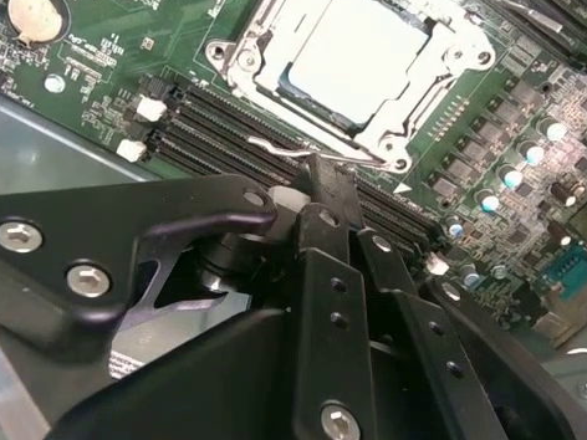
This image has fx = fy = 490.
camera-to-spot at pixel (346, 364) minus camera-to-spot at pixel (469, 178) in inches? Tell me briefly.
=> Something like -6.1 inches.
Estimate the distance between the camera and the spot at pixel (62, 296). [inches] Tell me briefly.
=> It's about 2.7 inches away.
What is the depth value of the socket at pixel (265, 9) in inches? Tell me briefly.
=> 7.4 inches, roughly.
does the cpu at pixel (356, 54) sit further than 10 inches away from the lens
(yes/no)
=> No.
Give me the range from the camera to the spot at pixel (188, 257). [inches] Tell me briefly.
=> That's 4.4 inches.
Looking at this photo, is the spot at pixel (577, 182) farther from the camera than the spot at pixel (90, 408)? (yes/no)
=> Yes.
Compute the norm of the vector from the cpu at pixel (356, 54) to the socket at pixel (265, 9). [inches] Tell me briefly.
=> About 1.6 inches apart.
